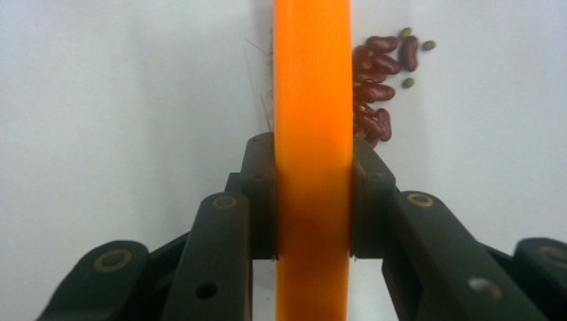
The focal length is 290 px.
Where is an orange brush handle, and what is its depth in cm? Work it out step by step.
Pixel: (312, 22)
Opposite edges: (276, 160), (351, 160)
Span in the image = 351 - 276 = 75 px
Real span ≈ 2.0 cm
Depth = focal length * real span / span in the image = 290 * 2.0 / 75 = 7.7 cm
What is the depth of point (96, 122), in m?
0.15
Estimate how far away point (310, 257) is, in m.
0.08
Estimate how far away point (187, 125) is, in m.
0.15
